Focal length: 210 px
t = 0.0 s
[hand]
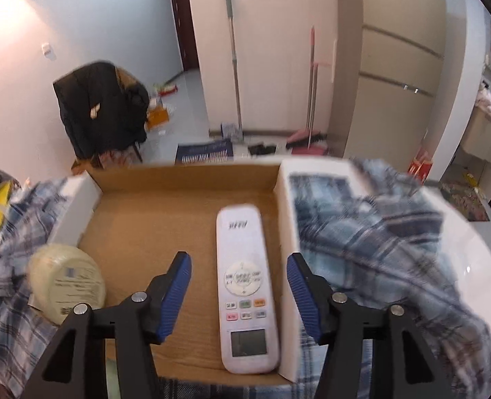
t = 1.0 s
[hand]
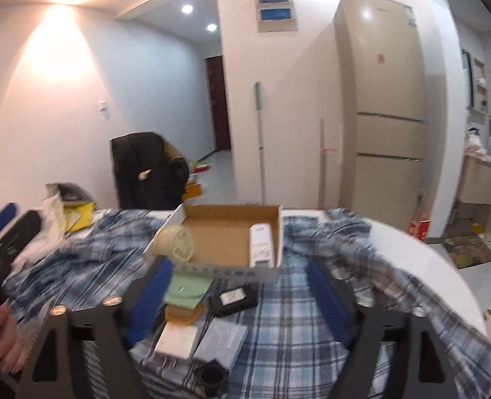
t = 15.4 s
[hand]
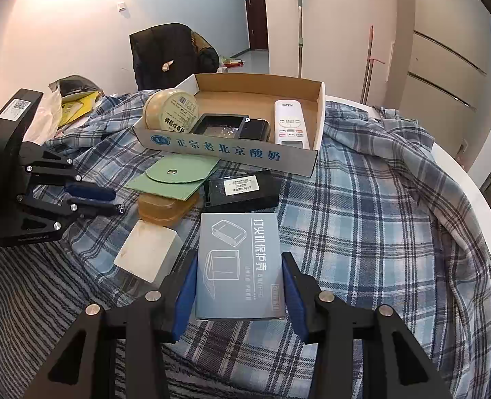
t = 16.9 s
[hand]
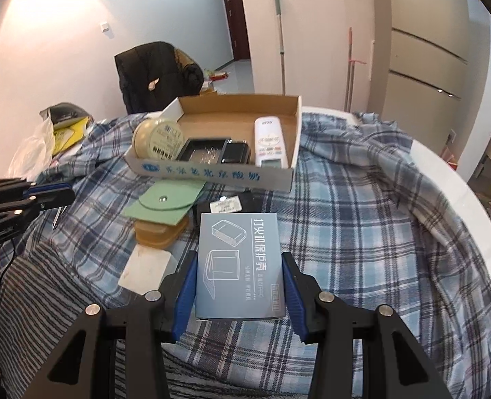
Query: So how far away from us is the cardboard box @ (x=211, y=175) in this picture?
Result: approximately 25 cm
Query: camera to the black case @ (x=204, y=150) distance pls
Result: approximately 30 cm
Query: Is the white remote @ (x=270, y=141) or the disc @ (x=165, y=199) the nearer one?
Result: the disc
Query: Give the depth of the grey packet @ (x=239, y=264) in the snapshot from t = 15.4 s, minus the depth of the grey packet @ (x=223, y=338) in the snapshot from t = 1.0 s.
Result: -11 cm
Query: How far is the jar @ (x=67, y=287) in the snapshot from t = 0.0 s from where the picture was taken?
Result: approximately 11 cm
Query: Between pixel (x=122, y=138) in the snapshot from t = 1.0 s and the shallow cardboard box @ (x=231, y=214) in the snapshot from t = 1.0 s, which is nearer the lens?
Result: the shallow cardboard box @ (x=231, y=214) in the snapshot from t = 1.0 s
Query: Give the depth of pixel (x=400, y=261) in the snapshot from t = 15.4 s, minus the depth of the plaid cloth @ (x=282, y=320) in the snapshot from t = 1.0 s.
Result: -10 cm
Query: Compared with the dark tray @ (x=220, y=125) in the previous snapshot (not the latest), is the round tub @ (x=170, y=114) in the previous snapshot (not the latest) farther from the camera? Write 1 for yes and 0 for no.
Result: 0
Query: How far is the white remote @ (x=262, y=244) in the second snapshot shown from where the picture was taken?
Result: approximately 39 cm
